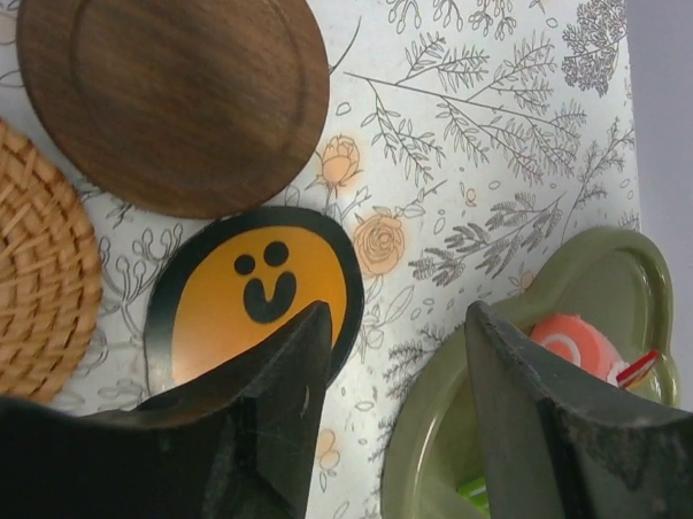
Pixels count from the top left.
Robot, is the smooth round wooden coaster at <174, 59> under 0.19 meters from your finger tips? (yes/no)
Yes
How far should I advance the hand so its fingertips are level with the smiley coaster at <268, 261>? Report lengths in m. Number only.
0.031
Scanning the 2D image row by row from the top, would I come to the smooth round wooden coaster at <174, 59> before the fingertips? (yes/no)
Yes
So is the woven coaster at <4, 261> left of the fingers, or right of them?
left
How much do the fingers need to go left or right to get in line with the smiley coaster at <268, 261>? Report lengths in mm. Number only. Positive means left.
47
